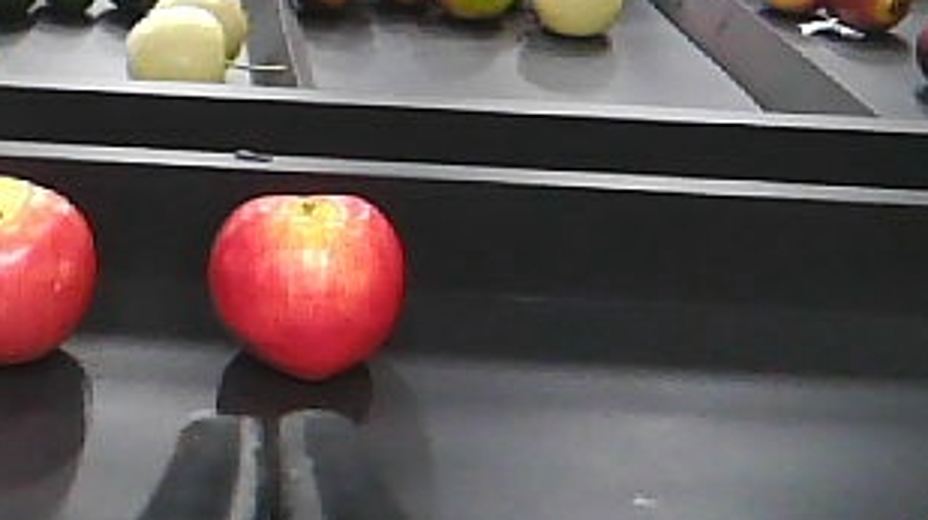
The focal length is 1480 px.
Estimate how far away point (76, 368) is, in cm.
74.9
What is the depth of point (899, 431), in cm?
72.9
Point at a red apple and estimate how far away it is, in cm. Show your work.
Position in the image: (304, 269)
Edge pixels: (211, 288), (403, 288)
Size in the image = 403 − 211 = 192 px
Physical size ≈ 9.6 cm
Distance from the camera = focal length × physical size / size in the image = 1480 × 9.6 / 192 = 74.0 cm
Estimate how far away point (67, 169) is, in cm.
83.0
